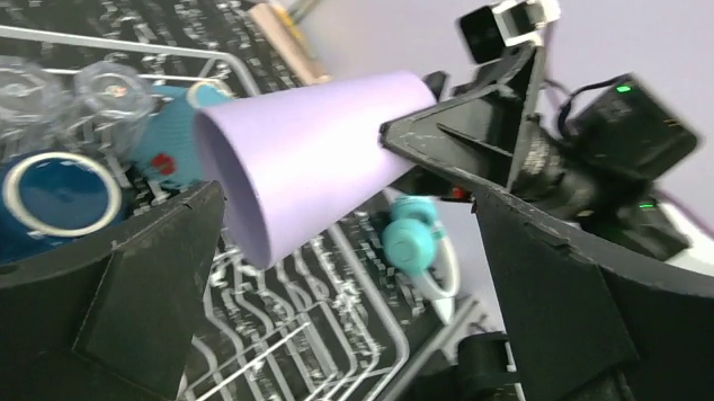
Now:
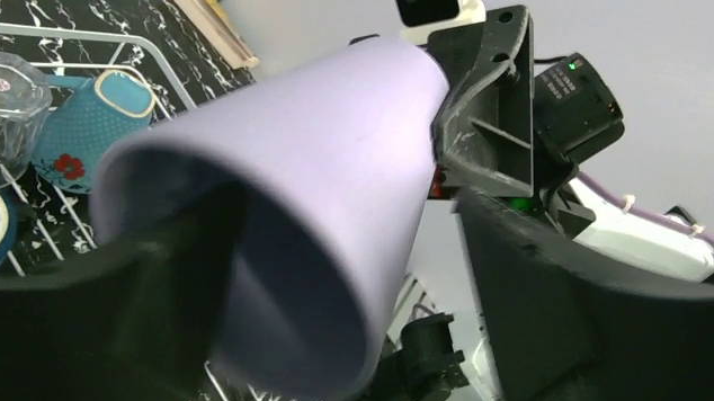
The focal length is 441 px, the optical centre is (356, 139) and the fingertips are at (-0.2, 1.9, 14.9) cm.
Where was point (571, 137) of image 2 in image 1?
[636, 156]
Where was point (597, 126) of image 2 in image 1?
[659, 143]
